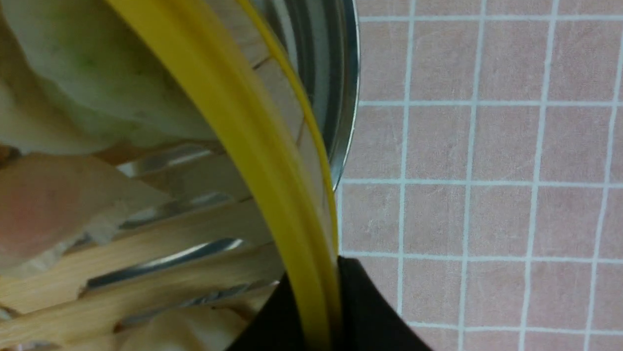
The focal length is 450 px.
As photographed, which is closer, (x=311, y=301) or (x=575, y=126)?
(x=311, y=301)

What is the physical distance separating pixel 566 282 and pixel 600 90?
0.383 feet

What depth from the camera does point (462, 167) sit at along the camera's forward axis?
10.67 inches

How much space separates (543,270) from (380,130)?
13.3 centimetres

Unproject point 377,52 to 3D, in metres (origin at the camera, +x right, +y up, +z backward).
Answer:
(0.039, 0.073, -0.265)

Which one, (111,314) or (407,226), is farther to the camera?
(407,226)

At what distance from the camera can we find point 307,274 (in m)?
0.074

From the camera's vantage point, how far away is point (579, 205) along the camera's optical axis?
26.9 cm

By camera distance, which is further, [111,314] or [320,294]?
[111,314]

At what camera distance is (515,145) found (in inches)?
10.50

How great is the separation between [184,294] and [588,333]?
0.881 feet

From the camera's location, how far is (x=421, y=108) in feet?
0.880

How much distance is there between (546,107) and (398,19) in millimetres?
101

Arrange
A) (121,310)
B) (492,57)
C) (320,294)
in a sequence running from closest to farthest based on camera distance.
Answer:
(320,294) < (121,310) < (492,57)

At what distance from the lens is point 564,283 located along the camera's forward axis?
0.277 meters

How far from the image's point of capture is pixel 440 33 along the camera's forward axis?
0.858 ft

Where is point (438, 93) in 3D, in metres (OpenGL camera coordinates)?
(0.075, 0.048, -0.266)

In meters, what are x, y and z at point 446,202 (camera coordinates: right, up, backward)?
(0.083, -0.016, -0.275)

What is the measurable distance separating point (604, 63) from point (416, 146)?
0.376 ft

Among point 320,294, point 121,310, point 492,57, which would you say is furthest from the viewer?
point 492,57

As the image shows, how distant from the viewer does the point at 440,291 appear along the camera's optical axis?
0.928 ft

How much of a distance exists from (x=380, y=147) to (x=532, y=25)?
0.110m

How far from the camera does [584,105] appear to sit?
10.27 inches
